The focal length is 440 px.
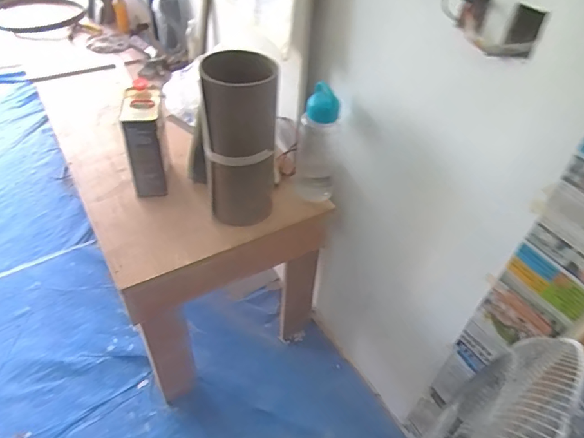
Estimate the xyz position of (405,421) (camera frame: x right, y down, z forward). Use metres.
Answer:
(0.363, 0.645, 1.396)

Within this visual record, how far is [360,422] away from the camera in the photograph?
1468 millimetres

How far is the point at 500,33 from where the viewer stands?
700 millimetres

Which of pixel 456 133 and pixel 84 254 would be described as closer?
pixel 456 133

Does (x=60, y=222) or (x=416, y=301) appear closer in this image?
(x=416, y=301)

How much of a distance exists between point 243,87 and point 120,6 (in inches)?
47.65

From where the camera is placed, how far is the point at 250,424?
1.39 m

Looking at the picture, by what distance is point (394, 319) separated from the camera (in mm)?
1418

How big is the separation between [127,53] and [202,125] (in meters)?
1.03

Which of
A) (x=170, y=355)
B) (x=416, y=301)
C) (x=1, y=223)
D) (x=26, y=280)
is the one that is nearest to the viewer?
(x=170, y=355)

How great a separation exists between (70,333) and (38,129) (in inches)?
53.98

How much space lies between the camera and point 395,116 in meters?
1.08

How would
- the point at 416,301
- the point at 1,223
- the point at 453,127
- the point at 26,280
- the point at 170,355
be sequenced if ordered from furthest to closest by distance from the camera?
the point at 1,223 > the point at 26,280 > the point at 416,301 > the point at 170,355 > the point at 453,127

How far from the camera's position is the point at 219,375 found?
1.48m

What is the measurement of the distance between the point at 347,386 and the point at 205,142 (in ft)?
3.26

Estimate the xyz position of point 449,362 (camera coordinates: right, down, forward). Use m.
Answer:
(0.390, 0.356, 1.087)

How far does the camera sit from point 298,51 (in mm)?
1102

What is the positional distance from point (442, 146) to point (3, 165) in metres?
2.15

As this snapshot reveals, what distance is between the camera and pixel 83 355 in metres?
1.50

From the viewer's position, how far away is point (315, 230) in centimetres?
119.4

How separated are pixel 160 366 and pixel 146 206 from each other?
44.5cm

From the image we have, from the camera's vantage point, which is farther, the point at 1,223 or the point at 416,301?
the point at 1,223

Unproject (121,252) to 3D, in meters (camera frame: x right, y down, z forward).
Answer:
(-0.412, 0.080, 1.058)
